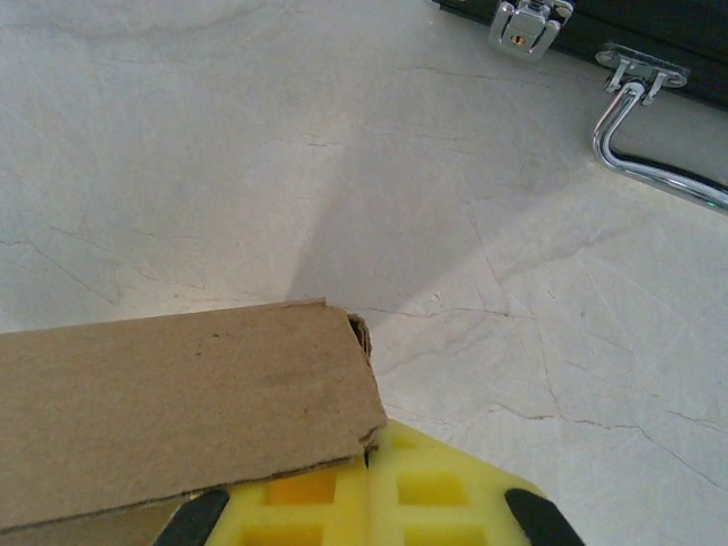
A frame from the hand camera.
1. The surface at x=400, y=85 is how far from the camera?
21.8 cm
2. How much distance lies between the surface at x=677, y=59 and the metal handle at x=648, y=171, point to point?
4.8 cm
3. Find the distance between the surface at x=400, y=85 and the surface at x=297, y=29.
6.0 cm
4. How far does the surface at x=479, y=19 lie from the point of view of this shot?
19.8 cm
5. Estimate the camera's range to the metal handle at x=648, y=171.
19.8 cm
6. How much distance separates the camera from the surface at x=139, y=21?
23.4 cm
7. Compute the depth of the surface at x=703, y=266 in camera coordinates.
20.6 cm
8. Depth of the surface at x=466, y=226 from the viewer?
21.9 cm
